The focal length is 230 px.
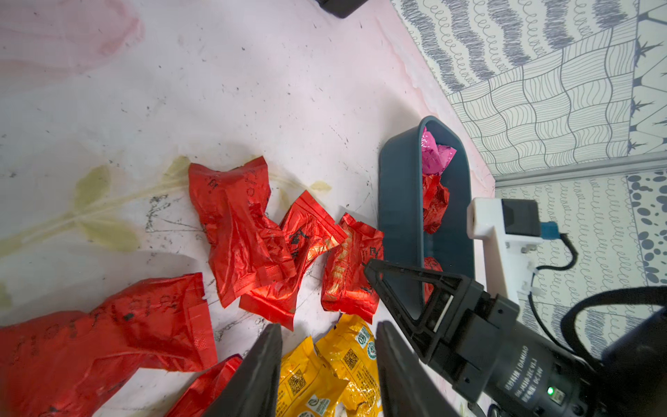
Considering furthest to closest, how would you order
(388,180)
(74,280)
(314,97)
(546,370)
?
(388,180), (314,97), (546,370), (74,280)

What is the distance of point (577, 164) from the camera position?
0.63 m

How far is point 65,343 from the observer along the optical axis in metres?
0.10

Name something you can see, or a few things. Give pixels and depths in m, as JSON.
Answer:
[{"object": "dark blue-grey storage box", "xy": [400, 216], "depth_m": 0.275}, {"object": "pink tea bag", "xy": [434, 153], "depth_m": 0.329}]

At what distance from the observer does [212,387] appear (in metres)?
0.15

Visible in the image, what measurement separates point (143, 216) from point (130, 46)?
0.339 feet

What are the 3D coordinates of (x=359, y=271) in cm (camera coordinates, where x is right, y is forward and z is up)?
(3.1, 24.0, -6.6)

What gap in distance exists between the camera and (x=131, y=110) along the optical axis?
0.15m

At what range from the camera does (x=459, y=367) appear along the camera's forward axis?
6.40 inches

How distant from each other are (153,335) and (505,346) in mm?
213

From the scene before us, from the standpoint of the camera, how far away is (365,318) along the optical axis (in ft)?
0.78

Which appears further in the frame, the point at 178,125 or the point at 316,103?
the point at 316,103

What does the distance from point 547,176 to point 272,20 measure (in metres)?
0.83

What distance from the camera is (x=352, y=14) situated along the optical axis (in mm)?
310

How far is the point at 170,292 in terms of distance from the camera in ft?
0.45

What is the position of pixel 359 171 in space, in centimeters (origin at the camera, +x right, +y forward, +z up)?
(3.8, 29.2, 3.8)

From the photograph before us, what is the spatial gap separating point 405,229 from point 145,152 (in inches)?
9.56

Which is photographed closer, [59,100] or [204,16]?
[59,100]
